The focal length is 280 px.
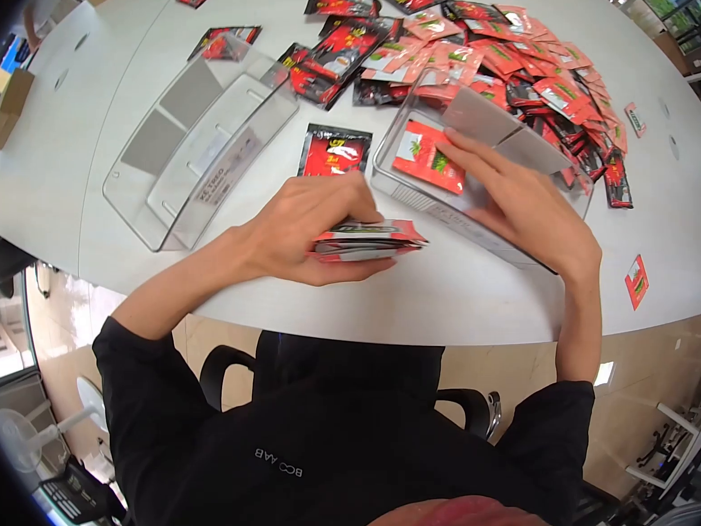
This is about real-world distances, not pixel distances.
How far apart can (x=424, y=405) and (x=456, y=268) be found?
0.323 meters

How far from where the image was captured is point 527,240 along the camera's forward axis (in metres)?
0.203

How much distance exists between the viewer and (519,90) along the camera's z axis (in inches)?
9.58

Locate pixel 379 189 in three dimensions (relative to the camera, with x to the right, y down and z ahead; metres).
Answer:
(0.028, -0.074, 0.271)

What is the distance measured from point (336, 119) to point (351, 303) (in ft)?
0.638

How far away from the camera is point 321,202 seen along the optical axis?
17.9 centimetres

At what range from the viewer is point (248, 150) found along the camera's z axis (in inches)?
9.52

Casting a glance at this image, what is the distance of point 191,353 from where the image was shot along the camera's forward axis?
0.994 metres

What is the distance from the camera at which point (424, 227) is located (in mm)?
272

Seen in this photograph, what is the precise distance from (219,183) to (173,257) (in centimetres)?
10.3

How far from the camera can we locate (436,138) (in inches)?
10.32

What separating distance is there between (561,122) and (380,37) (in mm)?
256

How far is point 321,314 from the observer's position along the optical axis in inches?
10.73

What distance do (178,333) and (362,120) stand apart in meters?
1.124

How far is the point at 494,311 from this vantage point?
0.278 meters

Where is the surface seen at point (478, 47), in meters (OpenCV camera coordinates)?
(0.153, -0.266, 0.236)

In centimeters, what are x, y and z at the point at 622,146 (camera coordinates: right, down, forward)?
(44.3, -18.6, 25.3)
